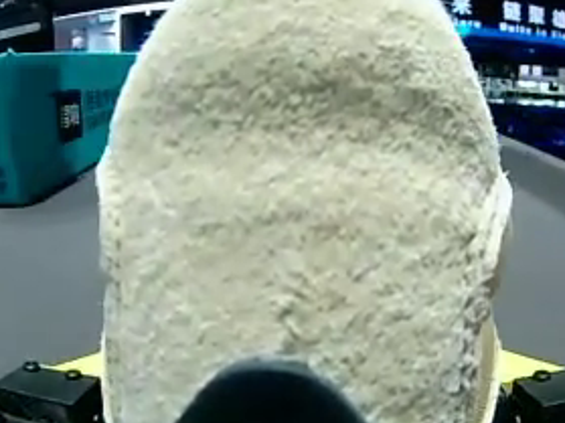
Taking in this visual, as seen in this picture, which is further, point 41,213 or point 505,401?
point 41,213

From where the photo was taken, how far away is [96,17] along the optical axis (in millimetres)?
4653

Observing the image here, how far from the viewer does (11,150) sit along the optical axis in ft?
1.090

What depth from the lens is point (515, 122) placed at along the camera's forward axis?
7.265 feet

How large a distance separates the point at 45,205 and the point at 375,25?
381mm

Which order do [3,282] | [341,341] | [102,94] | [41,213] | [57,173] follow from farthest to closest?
[102,94], [57,173], [41,213], [3,282], [341,341]

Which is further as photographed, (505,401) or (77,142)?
(77,142)

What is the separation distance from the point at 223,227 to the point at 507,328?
0.526 feet

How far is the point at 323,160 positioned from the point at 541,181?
42.4 centimetres

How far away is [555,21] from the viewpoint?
2.052 meters

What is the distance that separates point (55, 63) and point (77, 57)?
5.0 cm

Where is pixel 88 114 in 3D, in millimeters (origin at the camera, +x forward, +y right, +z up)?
(466, -234, 112)

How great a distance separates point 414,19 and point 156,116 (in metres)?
0.040

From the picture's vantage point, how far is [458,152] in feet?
0.191

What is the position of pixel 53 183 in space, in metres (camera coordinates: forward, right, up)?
(0.397, -0.237, 0.027)

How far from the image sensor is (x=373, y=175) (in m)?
0.056

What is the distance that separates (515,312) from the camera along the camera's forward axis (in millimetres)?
176

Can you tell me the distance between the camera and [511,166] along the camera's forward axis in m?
0.447

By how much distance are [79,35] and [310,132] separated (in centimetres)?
576.8

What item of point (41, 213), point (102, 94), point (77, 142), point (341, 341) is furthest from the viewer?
point (102, 94)

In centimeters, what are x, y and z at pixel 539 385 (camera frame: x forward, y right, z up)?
(6.7, 4.8, -3.5)

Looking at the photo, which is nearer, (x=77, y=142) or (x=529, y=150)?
(x=77, y=142)

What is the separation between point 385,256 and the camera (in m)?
0.054
